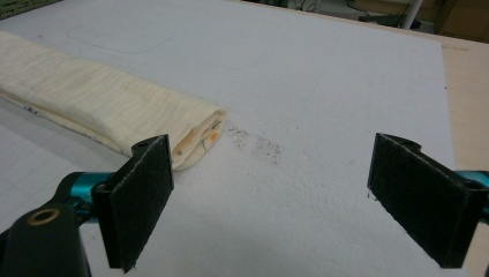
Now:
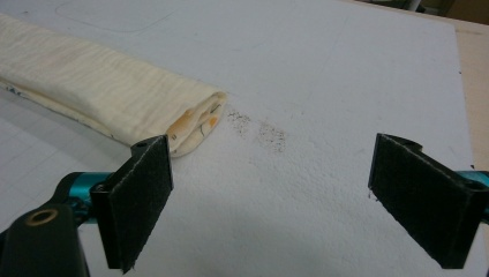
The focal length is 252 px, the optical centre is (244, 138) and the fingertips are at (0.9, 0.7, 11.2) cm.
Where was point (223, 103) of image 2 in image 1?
[223, 120]
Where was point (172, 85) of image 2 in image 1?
[177, 105]
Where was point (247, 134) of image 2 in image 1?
[245, 148]
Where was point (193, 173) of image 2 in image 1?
[195, 185]
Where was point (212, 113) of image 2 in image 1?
[213, 129]
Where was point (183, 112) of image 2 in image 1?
[189, 131]
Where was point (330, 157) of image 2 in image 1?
[322, 168]
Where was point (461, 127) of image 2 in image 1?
[447, 139]
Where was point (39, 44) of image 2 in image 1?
[55, 66]
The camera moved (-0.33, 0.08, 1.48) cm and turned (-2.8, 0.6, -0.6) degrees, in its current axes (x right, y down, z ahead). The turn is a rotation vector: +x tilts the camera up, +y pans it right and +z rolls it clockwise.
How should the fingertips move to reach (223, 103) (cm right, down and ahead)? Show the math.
Match in image 1: (223, 120)
Lens distortion: small
Without the rotation = (223, 120) rotated by (2.8, -0.6, 0.6) degrees = (220, 107)
Shift in y = 107 − 103 = 4 px, too small to triangulate
Depth ≈ 19.4 cm
Right of the camera = (x − centre x) × depth ÷ focal length = (223 − 244) × 19.4 ÷ 252 = -1.6 cm
Down from the camera = (y − centre y) × depth ÷ focal length = (103 − 138) × 19.4 ÷ 252 = -2.7 cm
Offset = (right, down, depth) − fingertips = (-1.6, -2.7, 19.4) − (0.9, 0.7, 11.2) = (-2.5, -3.4, 8.2) cm
Would closing now pinch that exact spot? no
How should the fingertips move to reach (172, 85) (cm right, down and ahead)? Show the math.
Match in image 1: (177, 105)
Lens distortion: small
Without the rotation = (177, 105) rotated by (2.8, -0.6, 0.6) degrees = (174, 92)
Shift in y = 92 − 85 = 7 px, too small to triangulate
Depth ≈ 17.6 cm
Right of the camera = (x − centre x) × depth ÷ focal length = (172 − 244) × 17.6 ÷ 252 = -5.0 cm
Down from the camera = (y − centre y) × depth ÷ focal length = (85 − 138) × 17.6 ÷ 252 = -3.7 cm
Offset = (right, down, depth) − fingertips = (-5.0, -3.7, 17.6) − (0.9, 0.7, 11.2) = (-5.9, -4.4, 6.4) cm
Would closing now pinch that exact spot? no
